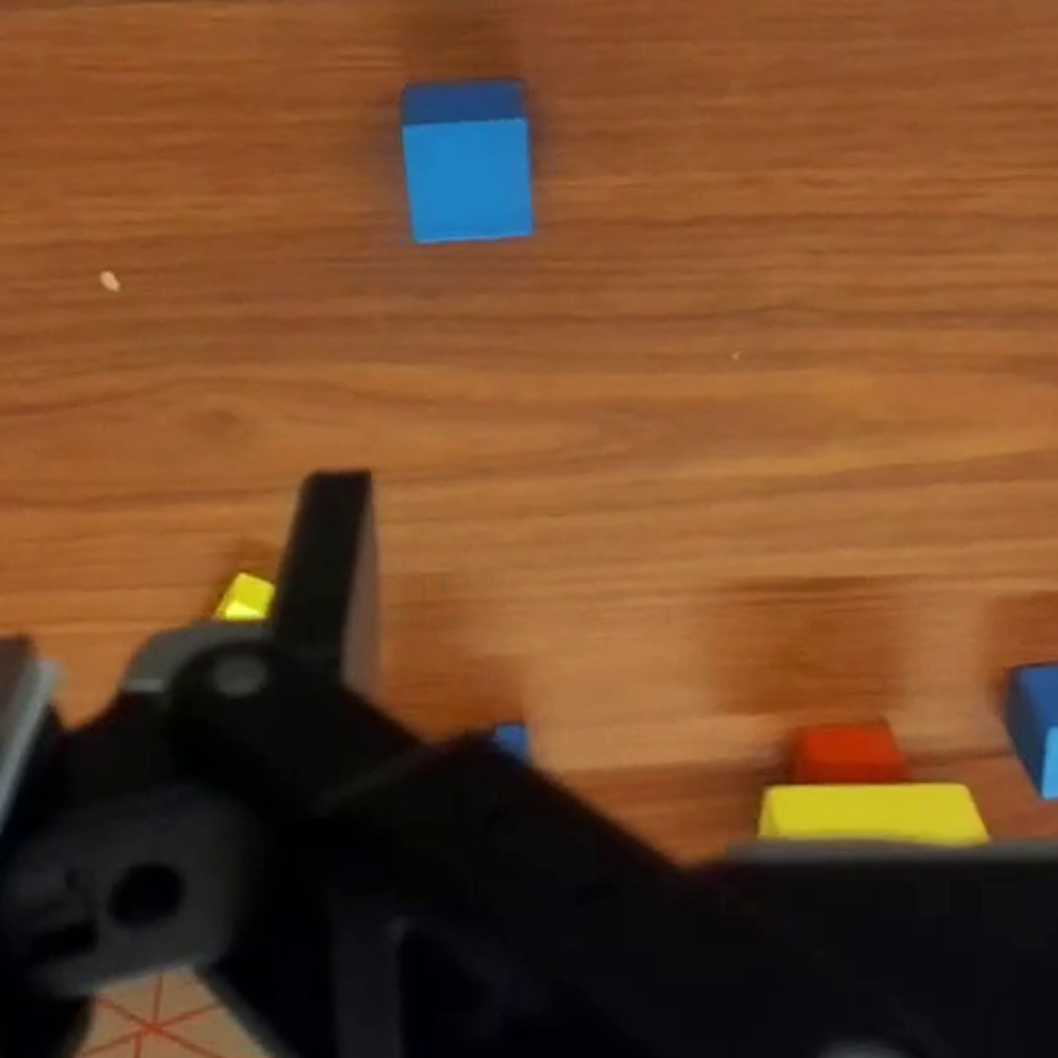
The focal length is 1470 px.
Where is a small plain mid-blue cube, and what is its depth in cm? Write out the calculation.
Location: (464, 135)
Edge pixels: (461, 83), (472, 239)
Apparent size = √((472 − 461)² + (239 − 83)²) = 156 px
True size ≈ 3.7 cm
Distance = focal length × true size / apparent size = 1470 × 3.7 / 156 = 34.9 cm
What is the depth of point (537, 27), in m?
0.35
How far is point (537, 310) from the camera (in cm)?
38.8
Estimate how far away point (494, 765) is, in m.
0.10
